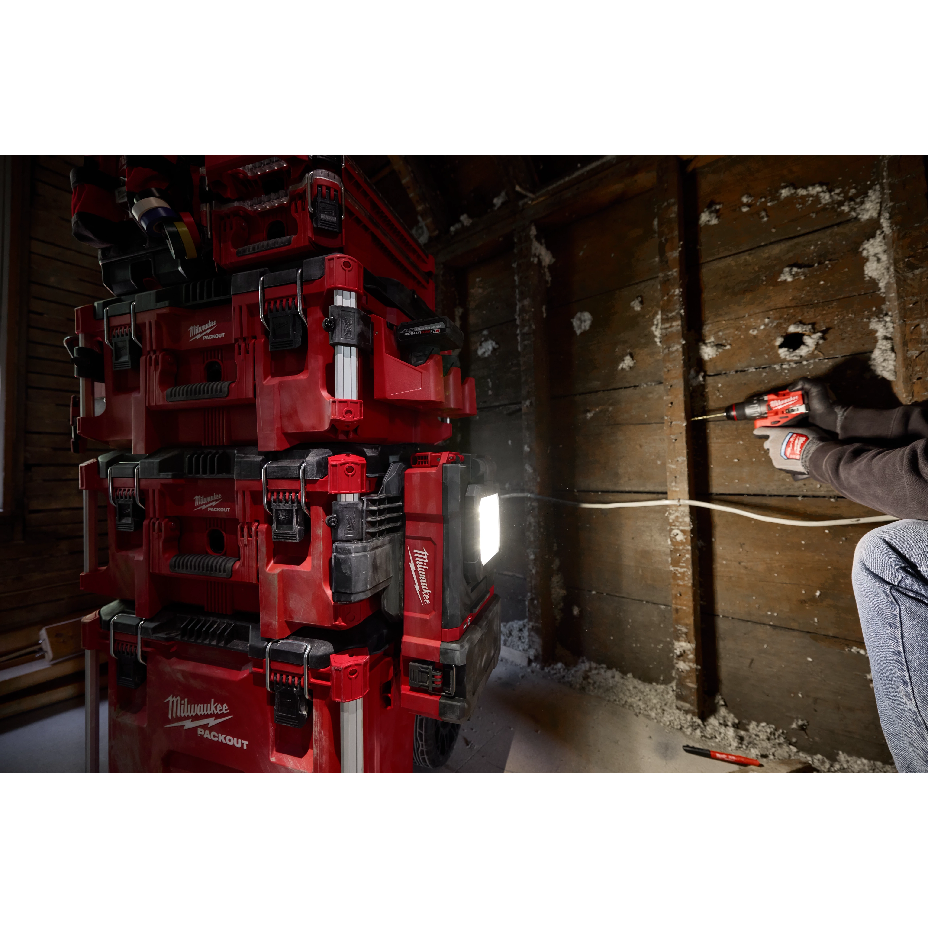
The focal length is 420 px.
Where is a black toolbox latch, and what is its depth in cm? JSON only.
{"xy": [289, 691], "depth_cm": 65.3}
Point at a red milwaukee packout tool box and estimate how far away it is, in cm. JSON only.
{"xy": [269, 363], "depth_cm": 67.9}
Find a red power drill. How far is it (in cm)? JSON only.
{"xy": [767, 409], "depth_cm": 79.3}
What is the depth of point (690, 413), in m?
0.904
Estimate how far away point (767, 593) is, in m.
0.846
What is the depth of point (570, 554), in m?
1.099
